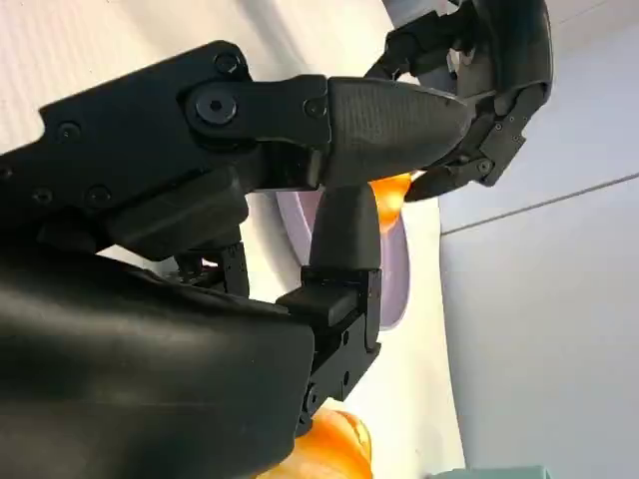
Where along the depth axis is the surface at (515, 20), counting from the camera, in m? ~0.194 m
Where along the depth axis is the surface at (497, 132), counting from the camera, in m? ~0.217 m
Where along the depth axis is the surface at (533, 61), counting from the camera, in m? ~0.196 m
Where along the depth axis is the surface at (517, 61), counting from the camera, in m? ~0.198 m
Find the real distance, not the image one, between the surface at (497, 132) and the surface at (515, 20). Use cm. ~5.5 cm
